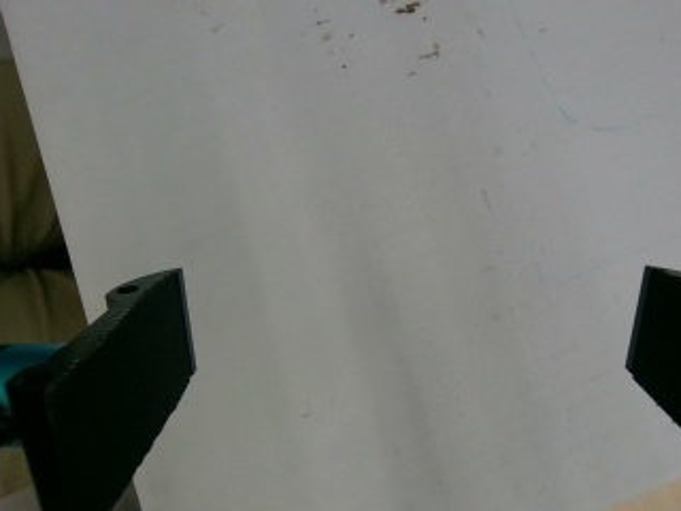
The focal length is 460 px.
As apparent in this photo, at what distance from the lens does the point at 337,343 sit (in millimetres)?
255

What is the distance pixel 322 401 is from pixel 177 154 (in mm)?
164

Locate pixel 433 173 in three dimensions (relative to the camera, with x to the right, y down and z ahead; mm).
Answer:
(54, -48, 268)

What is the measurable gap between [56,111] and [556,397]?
13.06 inches

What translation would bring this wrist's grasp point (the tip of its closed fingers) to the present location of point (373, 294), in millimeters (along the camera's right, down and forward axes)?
(5, 16, 146)

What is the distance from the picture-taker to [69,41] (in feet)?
0.945

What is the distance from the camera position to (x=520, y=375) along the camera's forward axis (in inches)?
9.76

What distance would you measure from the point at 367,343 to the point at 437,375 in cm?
4.2

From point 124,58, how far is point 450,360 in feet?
0.864

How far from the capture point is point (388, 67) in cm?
27.9

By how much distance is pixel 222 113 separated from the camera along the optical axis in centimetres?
27.8

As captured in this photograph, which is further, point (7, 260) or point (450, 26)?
point (7, 260)

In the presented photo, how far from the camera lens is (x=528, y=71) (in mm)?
276

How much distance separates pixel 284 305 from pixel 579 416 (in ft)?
0.562

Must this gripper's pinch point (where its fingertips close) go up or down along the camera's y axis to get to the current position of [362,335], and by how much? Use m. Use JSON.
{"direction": "down", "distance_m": 0.038}

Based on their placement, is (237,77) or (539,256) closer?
(539,256)

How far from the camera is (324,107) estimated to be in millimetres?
276

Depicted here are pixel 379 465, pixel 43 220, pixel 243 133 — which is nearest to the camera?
pixel 379 465

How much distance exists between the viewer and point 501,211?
0.263 meters

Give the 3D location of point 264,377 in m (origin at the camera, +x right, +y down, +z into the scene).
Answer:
(-0.041, 0.066, 0.253)

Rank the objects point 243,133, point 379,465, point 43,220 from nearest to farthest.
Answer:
point 379,465
point 243,133
point 43,220

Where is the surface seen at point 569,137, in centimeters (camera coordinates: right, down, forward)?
(13.6, -7.0, 26.9)

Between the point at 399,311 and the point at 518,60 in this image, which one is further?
the point at 518,60

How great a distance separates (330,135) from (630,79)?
0.611ft

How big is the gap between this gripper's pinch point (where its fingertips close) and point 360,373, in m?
0.151

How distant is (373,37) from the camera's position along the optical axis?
0.283 metres

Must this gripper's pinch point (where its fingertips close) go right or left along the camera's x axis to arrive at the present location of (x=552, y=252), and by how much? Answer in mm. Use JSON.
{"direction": "right", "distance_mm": 107}
